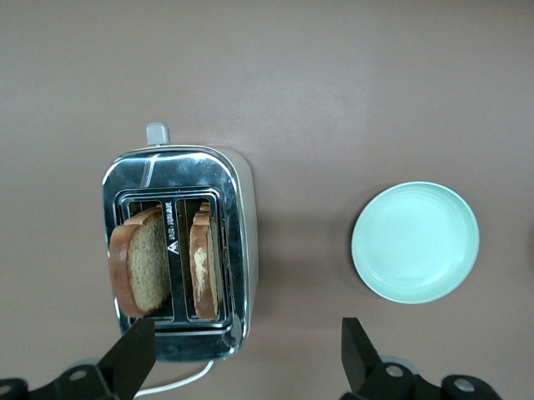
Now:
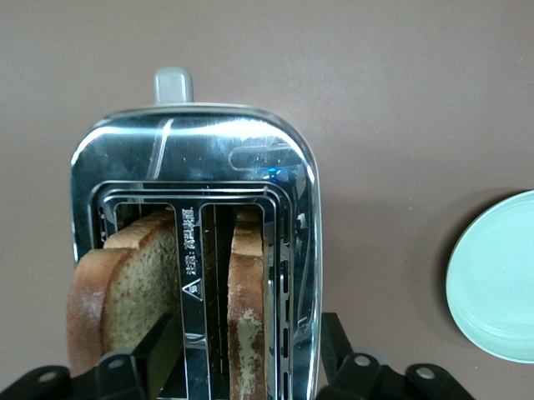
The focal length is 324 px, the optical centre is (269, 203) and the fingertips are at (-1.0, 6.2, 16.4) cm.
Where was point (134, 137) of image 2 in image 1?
[137, 165]
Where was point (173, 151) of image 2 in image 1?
[159, 171]
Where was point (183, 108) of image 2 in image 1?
[163, 148]
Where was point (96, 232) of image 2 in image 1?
[117, 219]
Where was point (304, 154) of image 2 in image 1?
[230, 171]
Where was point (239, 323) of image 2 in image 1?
[195, 255]
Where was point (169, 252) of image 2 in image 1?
[159, 230]
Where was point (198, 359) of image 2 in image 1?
[178, 289]
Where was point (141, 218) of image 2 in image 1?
[142, 211]
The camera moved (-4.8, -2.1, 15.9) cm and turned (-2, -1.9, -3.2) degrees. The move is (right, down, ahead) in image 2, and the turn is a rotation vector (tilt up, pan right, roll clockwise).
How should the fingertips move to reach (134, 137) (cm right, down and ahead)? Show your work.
Same point in image 1: (137, 165)
Lens distortion: small
With the camera's turn undone = (137, 165) rotated by (2, 1.9, 3.2) degrees = (151, 147)
Parallax in x = 151 - 134 = 17 px
Pixels from centre = 151 - 269 = -118 px
Depth = (focal length * move right - pixels from centre * move ahead) / parallax = (324 * (-4.8) - (-118) * 15.9) / 17 = (-1555.2 - (-1876.2)) / 17 = 321 / 17 = 18.9 cm
Right of the camera = (x - centre x) * depth / focal length = (134 - 269) * 18.9 / 324 = -7.9 cm
Down from the camera = (y - centre y) * depth / focal length = (137 - 203) * 18.9 / 324 = -3.8 cm
From the fingertips = (right, down, depth) - fingertips = (-7.9, -3.8, 18.9) - (-1.0, 6.2, 16.4) = (-6.9, -10.0, 2.5) cm
Between the fingers? no
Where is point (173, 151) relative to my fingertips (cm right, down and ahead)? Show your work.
Same point in image 1: (159, 171)
Lens distortion: small
With the camera's turn undone = (159, 171) rotated by (2, 1.9, 3.2) degrees = (173, 154)
Parallax in y = 154 - 151 = 3 px, too small to triangulate
Depth by eye ~ 17.8 cm
Right of the camera = (x - centre x) * depth / focal length = (173 - 269) * 17.8 / 324 = -5.3 cm
Down from the camera = (y - centre y) * depth / focal length = (151 - 203) * 17.8 / 324 = -2.9 cm
From the fingertips = (right, down, depth) - fingertips = (-5.3, -2.9, 17.8) - (-1.0, 6.2, 16.4) = (-4.3, -9.1, 1.4) cm
Between the fingers? no
